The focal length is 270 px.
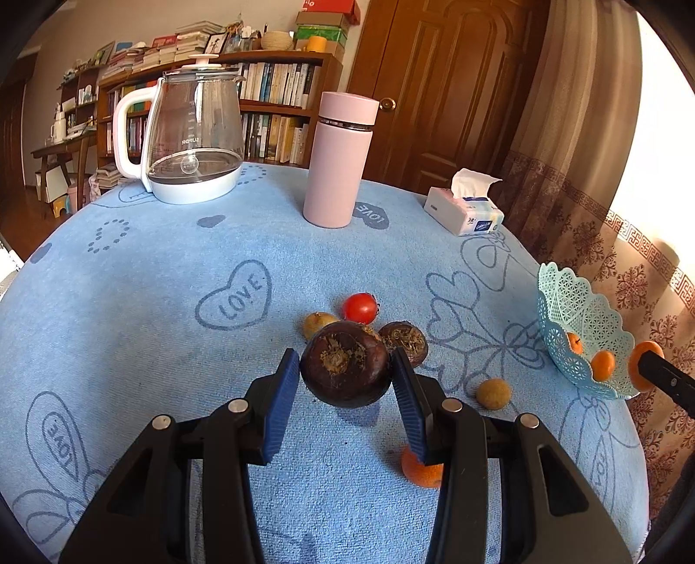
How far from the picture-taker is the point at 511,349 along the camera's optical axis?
225 millimetres

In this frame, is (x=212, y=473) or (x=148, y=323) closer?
(x=212, y=473)

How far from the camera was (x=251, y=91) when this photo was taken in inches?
35.57

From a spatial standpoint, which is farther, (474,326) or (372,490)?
(474,326)

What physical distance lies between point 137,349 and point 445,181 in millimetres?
1332

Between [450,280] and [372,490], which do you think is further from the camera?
[450,280]

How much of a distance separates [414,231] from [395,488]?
1.045 feet

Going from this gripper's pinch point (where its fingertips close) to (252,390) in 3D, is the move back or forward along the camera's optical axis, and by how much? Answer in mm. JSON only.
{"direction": "back", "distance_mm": 44}

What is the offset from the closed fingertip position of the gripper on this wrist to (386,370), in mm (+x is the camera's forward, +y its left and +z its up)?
(-19, -18, -2)

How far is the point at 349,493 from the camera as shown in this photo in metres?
0.11

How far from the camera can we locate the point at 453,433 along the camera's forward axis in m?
0.07

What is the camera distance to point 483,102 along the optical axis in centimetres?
90.0

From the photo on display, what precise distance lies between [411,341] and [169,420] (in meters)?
0.16

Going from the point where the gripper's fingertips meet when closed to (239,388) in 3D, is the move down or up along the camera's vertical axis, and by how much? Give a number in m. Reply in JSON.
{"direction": "down", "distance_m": 0.029}

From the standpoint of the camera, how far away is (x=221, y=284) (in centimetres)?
20.8

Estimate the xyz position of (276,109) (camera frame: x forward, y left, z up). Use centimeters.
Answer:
(91.5, 28.8, 73.9)

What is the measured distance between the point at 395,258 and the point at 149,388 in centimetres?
26.6

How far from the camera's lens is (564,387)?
0.20m

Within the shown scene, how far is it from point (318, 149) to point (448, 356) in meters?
0.25

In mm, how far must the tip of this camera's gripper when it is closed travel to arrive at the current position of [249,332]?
86

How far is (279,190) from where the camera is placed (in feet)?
1.21

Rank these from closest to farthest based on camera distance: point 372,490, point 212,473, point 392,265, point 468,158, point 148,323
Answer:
point 212,473 < point 372,490 < point 148,323 < point 392,265 < point 468,158

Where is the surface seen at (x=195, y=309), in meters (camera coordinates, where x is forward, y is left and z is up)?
(0.182, 0.115, -0.018)

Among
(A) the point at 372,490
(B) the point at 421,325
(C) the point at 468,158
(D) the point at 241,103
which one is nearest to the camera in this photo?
(A) the point at 372,490

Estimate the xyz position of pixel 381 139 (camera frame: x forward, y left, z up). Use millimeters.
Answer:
(1114, -173, 692)

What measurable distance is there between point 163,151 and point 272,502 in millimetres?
386

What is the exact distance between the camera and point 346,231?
32.0 centimetres
